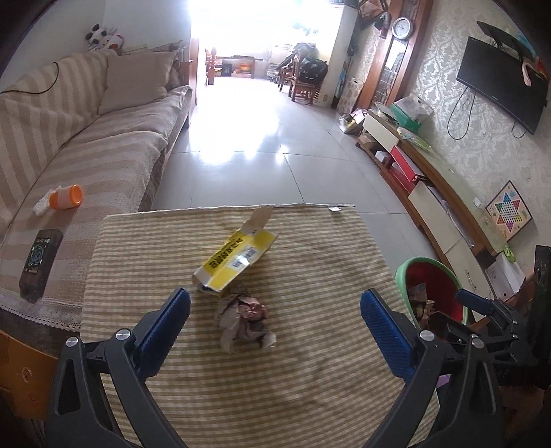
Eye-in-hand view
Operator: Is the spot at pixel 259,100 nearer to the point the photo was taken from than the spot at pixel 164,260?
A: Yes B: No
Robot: B
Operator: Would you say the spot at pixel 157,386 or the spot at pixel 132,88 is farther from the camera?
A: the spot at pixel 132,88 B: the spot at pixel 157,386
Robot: A
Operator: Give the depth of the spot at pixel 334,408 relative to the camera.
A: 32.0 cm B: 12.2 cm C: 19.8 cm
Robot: C
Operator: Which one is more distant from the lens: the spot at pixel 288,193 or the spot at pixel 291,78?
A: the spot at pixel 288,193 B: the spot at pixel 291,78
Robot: B
